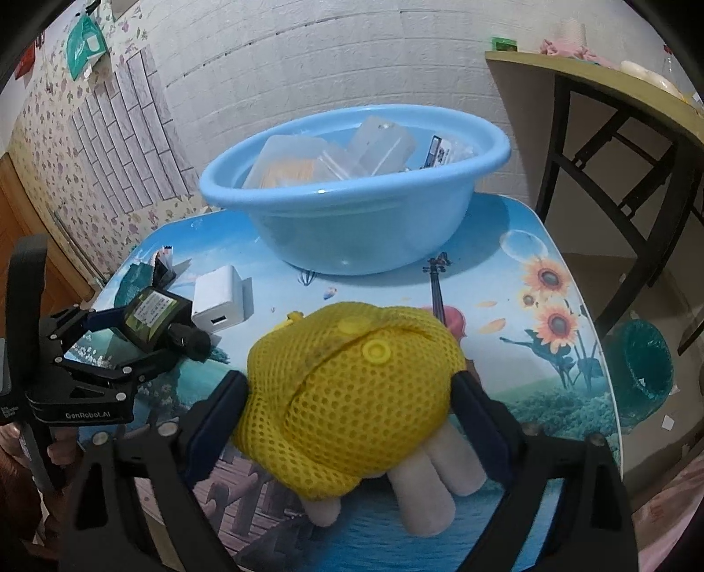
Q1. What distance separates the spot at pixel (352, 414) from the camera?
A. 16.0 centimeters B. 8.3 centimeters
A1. B

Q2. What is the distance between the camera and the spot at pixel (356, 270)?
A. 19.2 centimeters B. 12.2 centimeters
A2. A

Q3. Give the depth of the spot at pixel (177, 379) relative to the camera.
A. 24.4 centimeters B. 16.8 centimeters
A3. B

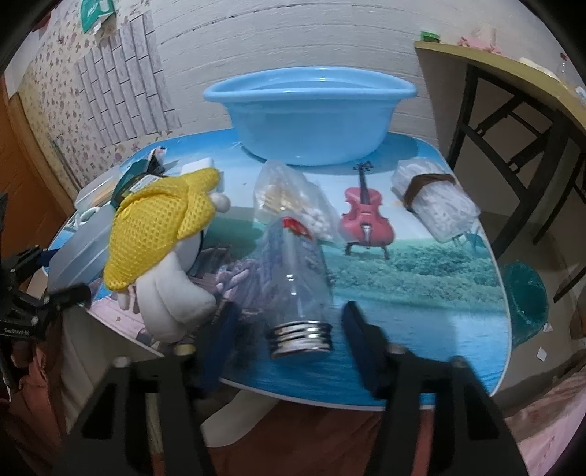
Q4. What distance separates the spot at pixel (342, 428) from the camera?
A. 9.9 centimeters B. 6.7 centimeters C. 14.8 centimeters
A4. A

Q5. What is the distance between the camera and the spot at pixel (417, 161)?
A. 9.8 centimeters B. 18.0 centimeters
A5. B

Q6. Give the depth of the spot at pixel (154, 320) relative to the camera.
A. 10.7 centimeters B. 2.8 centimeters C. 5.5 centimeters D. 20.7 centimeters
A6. A

